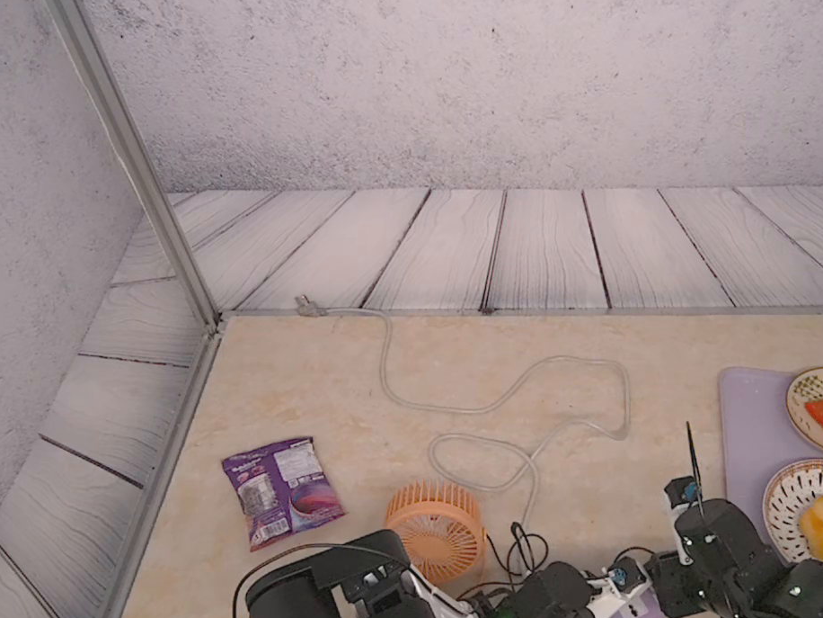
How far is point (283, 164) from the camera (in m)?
1.046
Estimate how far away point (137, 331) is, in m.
1.034
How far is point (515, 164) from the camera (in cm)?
104.5
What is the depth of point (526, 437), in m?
1.064
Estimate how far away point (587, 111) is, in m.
0.982
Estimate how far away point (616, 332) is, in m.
1.210
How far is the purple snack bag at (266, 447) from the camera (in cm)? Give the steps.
Real span ≈ 13.4 cm
Endpoints: (221, 459), (311, 435)
Apparent span = √((311 − 221)² + (459 − 435)²) = 93 px
Focal length ≈ 680 px
Depth = focal length × real span / apparent span = 680 × 13.4 / 93 = 98.0 cm
